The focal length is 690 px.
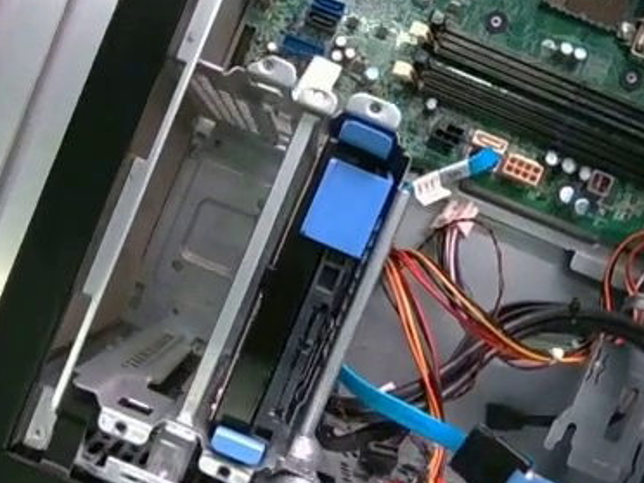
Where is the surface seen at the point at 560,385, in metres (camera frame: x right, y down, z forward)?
(0.129, 0.078, 0.376)

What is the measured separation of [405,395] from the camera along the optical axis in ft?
0.989

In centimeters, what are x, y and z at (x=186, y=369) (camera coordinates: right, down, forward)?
(-6.1, 5.7, 30.1)

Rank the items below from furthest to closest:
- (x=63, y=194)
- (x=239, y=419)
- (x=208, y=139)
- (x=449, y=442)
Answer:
1. (x=208, y=139)
2. (x=449, y=442)
3. (x=239, y=419)
4. (x=63, y=194)

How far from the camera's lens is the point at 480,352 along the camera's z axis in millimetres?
316

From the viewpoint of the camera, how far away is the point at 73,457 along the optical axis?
0.205 m

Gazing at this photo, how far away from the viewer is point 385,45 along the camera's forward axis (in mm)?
357

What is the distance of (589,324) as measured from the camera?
31.8 cm

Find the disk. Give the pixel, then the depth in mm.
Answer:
(289, 348), 222 mm

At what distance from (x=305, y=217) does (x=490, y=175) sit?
0.170m

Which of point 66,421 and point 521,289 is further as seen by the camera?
point 521,289

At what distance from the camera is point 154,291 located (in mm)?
369

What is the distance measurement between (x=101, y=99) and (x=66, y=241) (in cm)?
4.3

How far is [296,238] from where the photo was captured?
0.220m

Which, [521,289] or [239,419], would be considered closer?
[239,419]

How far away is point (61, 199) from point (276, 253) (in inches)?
2.69

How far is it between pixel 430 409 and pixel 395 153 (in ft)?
0.429

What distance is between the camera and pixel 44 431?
205 millimetres

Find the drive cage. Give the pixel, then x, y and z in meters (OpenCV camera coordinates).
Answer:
(173, 225), at (-0.081, -0.008, 0.370)
